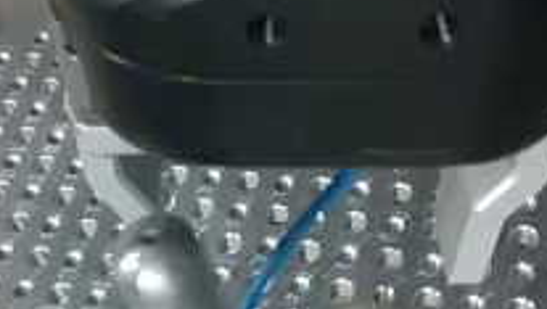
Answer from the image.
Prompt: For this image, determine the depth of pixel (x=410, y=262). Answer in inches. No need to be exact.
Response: Roughly 11 inches.

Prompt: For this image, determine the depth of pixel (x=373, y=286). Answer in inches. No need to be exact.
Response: Roughly 10 inches.

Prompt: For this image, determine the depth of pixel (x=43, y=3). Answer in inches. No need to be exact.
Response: Roughly 15 inches.

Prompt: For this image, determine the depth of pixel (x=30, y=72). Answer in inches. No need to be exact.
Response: Roughly 14 inches.

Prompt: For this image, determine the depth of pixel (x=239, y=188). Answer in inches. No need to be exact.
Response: Roughly 12 inches.

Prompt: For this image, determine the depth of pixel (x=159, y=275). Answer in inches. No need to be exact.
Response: Roughly 4 inches.

